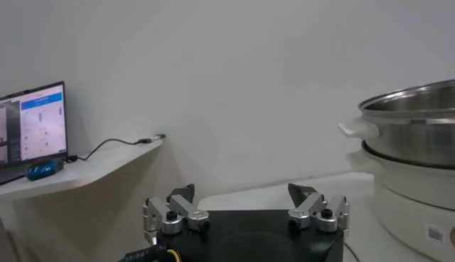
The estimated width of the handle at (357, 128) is 5.8 centimetres.
